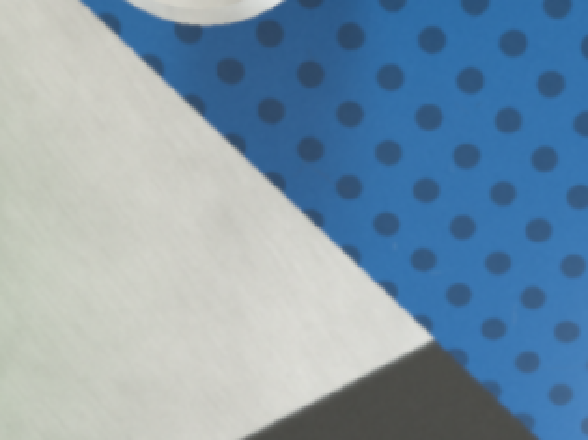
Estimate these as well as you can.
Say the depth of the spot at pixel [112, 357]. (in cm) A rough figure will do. 39
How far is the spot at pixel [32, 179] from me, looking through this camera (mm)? 365
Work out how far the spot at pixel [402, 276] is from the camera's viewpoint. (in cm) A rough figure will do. 36
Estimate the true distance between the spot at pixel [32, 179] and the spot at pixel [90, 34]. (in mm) 59
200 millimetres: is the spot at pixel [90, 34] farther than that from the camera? yes
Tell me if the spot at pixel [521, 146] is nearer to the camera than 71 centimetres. yes
